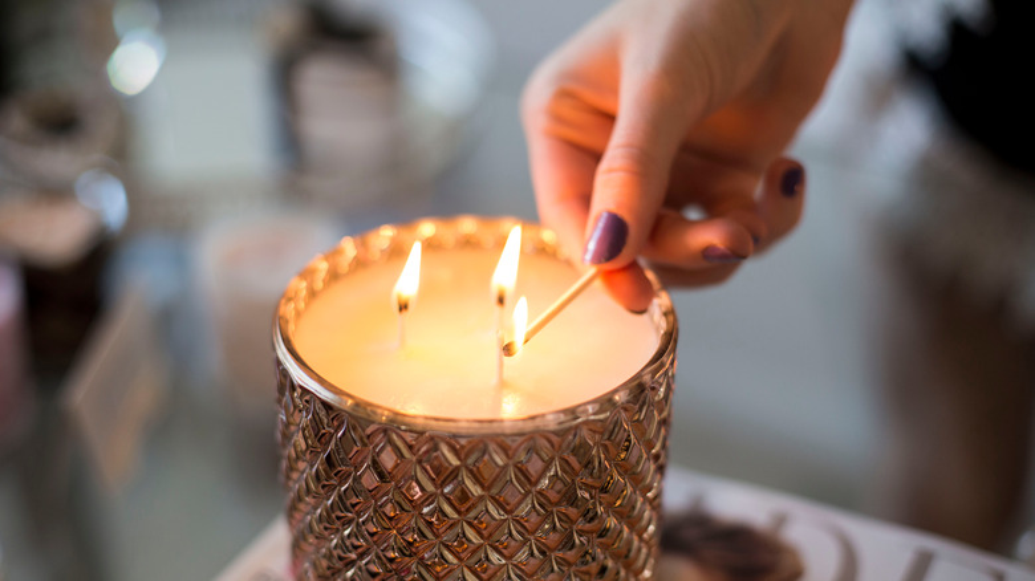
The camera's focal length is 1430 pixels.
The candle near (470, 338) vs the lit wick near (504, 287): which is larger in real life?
The candle.
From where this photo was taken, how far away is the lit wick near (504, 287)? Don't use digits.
Thirty-six centimetres.
